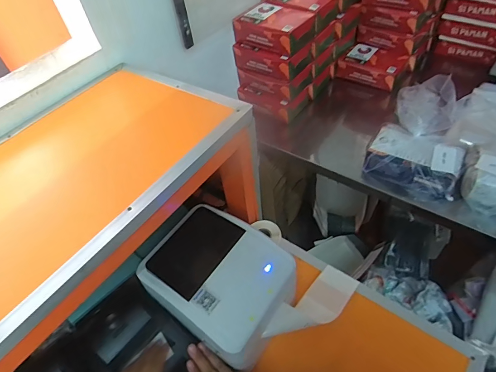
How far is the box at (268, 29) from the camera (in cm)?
85.0
